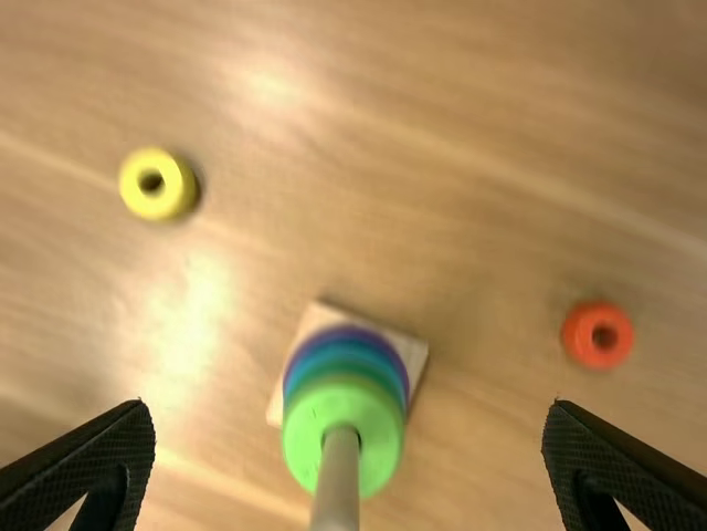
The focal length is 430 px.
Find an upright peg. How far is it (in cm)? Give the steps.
Pixel: (337, 482)
Edges: (318, 477), (358, 477)
Size in the image = 358 − 318 = 40 px
Real size ≈ 1.4 cm
Distance from the camera = focal length × real size / size in the image = 430 × 1.4 / 40 = 15.1 cm
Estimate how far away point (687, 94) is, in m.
0.29
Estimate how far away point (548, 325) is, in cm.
29.4
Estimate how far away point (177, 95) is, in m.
0.30
